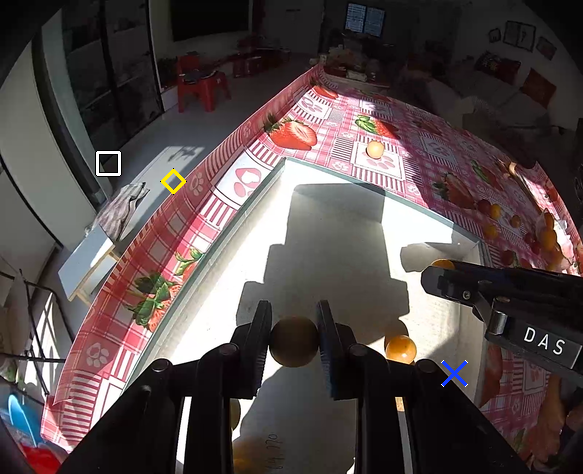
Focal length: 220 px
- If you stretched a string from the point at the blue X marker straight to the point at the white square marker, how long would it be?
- approximately 188 cm
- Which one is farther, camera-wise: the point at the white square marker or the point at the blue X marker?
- the point at the white square marker
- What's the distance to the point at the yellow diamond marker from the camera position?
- approximately 104 cm
